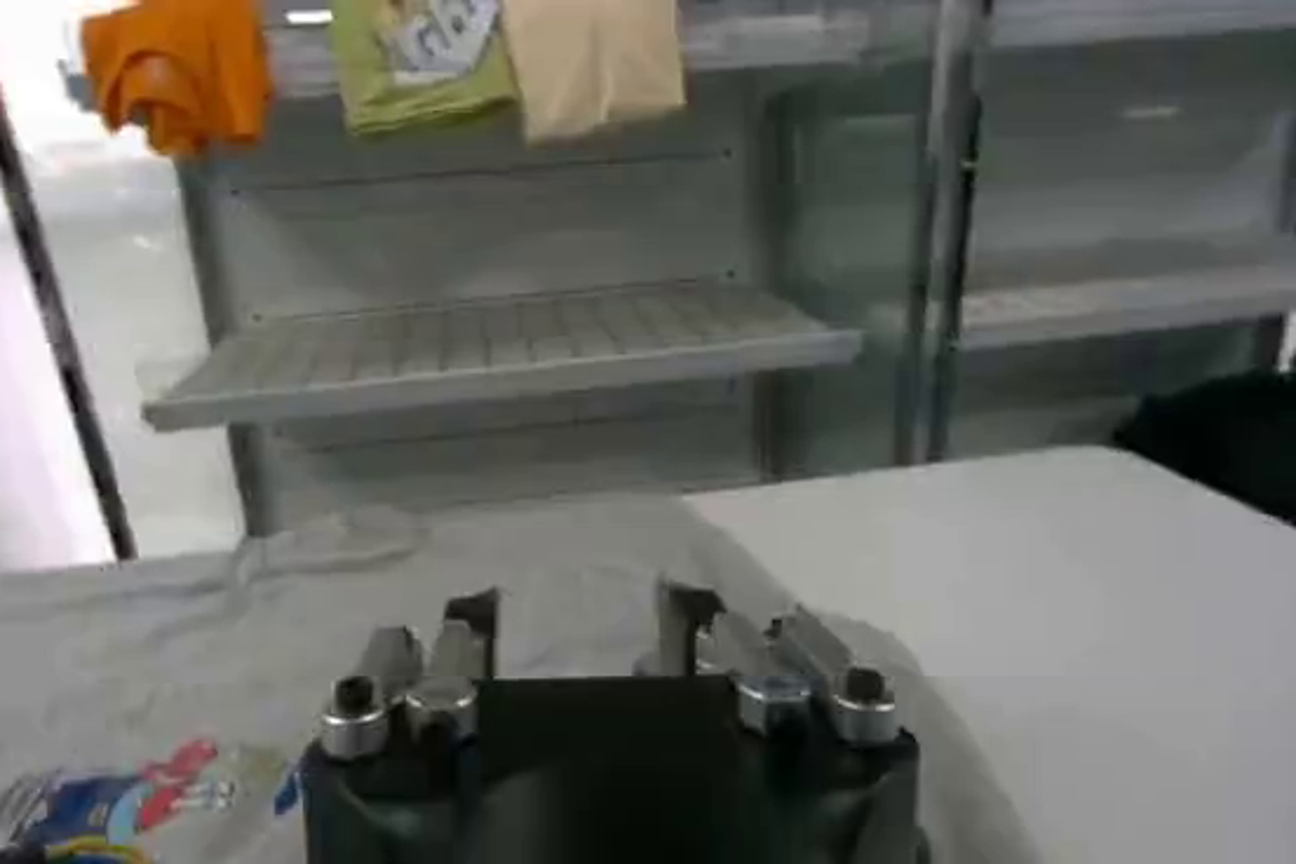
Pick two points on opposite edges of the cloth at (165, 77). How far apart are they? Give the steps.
Real size ≈ 18.5 cm
Edges: (94, 92), (266, 58)
Size in the image = √((266 − 94)² + (92 − 58)²) = 175 px
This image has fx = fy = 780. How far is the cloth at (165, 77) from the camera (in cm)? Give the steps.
Depth = focal length × real size / size in the image = 780 × 18.5 / 175 = 82.5 cm
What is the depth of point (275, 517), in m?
1.383
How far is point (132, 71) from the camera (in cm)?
80.5
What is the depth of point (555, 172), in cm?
125.1
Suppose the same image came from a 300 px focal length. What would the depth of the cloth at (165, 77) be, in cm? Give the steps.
Depth = focal length × real size / size in the image = 300 × 18.5 / 175 = 31.7 cm
